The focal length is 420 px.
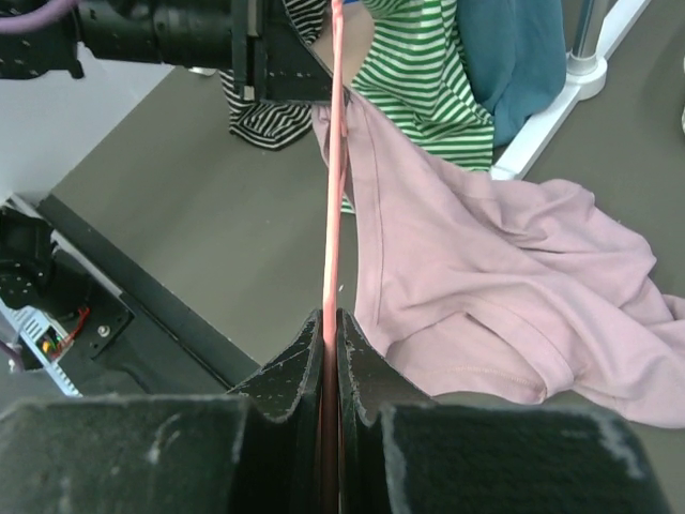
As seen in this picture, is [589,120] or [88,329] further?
[88,329]

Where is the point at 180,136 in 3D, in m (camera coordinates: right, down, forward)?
(-0.257, -0.197, 0.662)

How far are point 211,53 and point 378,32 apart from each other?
265mm

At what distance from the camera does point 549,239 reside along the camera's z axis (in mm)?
394

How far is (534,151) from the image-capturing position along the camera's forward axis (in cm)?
45.9

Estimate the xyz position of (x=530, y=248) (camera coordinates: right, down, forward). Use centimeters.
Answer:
(18.0, -1.1, 40.0)

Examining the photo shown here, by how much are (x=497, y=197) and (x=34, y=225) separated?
50.7 cm

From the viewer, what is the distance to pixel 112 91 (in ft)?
2.523

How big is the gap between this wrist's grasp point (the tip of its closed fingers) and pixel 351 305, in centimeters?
30.3

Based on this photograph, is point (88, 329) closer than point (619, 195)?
No

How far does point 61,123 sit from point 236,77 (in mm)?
581

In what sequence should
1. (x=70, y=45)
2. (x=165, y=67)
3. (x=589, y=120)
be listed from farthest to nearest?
(x=165, y=67)
(x=589, y=120)
(x=70, y=45)

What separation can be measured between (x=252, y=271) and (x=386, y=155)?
0.225 meters

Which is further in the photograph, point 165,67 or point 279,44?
point 165,67

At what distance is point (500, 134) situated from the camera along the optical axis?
1.563ft

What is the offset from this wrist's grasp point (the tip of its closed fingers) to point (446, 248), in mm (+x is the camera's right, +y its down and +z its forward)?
(104, -31, 255)

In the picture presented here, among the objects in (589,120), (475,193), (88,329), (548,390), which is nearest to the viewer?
(548,390)

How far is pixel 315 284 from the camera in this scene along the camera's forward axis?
0.477 m

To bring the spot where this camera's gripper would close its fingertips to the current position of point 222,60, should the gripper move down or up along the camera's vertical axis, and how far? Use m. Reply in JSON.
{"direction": "up", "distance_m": 0.179}

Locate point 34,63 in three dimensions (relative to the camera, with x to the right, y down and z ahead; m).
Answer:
(-0.219, -0.140, 0.295)

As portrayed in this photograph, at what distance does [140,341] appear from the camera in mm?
499

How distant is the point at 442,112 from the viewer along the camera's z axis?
441 millimetres

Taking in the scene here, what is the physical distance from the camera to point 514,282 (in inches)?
14.77

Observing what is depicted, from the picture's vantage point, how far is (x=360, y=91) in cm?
53.6

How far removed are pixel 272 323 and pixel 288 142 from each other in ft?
0.864

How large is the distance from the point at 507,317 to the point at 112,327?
0.453 metres

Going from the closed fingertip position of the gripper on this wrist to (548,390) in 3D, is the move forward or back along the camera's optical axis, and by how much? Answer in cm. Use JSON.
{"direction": "forward", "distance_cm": 18.9}
